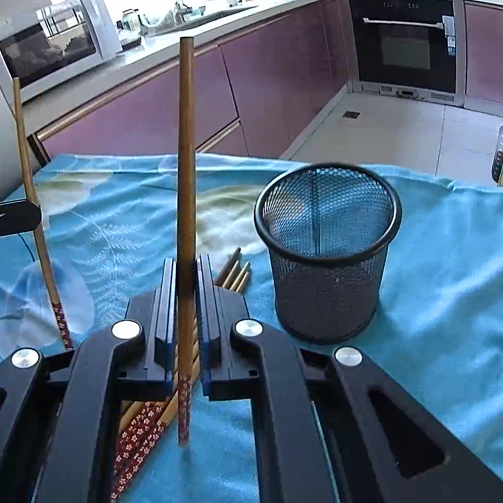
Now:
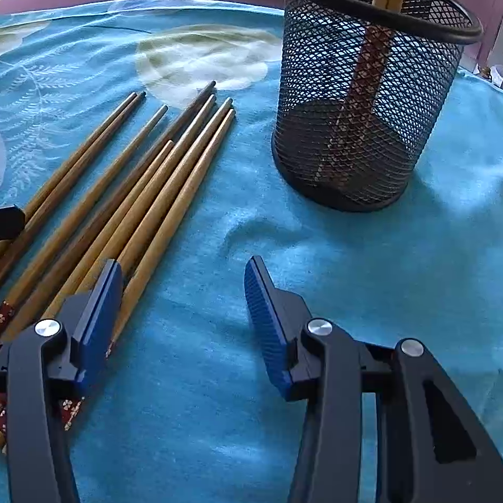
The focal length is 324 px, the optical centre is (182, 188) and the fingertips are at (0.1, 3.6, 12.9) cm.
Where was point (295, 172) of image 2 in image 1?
[285, 323]
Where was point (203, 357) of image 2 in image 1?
[219, 434]
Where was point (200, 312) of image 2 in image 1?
[219, 408]
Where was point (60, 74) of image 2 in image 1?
[126, 235]
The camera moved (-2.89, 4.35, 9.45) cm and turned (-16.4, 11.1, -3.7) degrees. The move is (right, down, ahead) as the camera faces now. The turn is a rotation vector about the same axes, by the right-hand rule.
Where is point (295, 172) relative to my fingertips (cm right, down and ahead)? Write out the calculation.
Same point in image 1: (285, 323)
Lens distortion: too large to triangulate
Estimated depth ~ 15.2 cm
Right of the camera ~ 5.5 cm
Down from the camera ~ -0.8 cm
Offset = (right, down, depth) - fingertips = (5.5, -0.8, 15.2) - (0.1, 3.6, 12.9) = (5.4, -4.4, 2.3) cm
If I closed now, would that point be between the fingertips? no
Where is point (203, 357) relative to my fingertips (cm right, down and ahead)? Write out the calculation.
Same point in image 1: (219, 434)
Lens distortion: too large to triangulate
Estimated depth ~ 11.1 cm
Right of the camera ~ 0.8 cm
Down from the camera ~ 6.4 cm
Offset = (right, down, depth) - fingertips = (0.8, 6.4, 11.1) - (0.1, 3.6, 12.9) = (0.7, 2.8, -1.8) cm
If I closed now, would that point be between the fingertips? no
